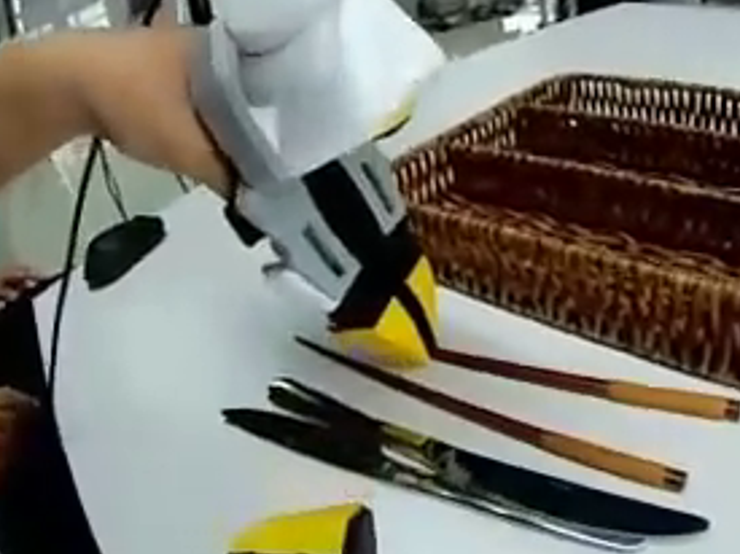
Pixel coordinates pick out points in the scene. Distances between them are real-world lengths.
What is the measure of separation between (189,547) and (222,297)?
21.5 centimetres

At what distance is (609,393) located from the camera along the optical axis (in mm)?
235

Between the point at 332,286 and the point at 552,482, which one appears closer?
the point at 552,482

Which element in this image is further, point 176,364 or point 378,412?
point 176,364

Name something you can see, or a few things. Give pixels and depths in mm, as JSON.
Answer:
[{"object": "knife", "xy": [483, 482], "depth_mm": 216}, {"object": "basket", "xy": [725, 213], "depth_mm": 255}]

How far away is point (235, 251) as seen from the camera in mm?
479

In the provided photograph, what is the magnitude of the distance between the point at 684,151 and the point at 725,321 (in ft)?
0.628

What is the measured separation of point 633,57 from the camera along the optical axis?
658 millimetres

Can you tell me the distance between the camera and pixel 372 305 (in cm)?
26.6

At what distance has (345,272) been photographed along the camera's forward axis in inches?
10.18

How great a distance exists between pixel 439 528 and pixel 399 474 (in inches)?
1.30

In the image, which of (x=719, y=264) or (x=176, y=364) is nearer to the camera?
(x=719, y=264)

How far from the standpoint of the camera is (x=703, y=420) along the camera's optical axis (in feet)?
0.670

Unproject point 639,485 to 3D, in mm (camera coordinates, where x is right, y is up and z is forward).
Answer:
(98, -82, 191)

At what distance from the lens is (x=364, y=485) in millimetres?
234

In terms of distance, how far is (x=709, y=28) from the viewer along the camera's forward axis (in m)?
0.749

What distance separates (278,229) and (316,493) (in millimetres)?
111

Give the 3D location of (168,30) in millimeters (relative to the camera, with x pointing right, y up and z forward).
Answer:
(-89, 93, 206)
